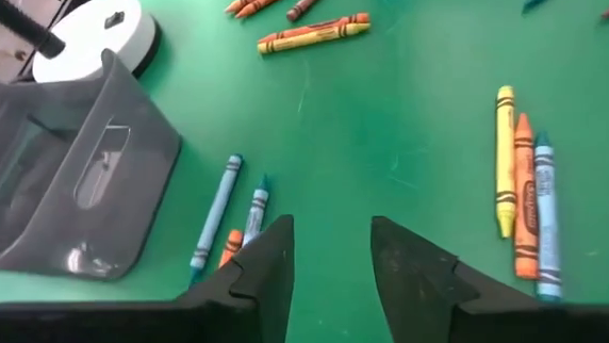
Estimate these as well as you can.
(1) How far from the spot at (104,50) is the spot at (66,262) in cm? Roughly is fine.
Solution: 13
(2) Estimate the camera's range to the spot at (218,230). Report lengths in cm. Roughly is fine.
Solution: 23
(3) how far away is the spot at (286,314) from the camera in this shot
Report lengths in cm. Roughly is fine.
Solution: 9
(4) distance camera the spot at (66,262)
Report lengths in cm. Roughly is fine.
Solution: 19
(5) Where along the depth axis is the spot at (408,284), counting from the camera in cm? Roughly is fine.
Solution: 8
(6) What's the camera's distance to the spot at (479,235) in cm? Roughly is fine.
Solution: 18
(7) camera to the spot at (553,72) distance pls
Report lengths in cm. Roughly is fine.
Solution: 21
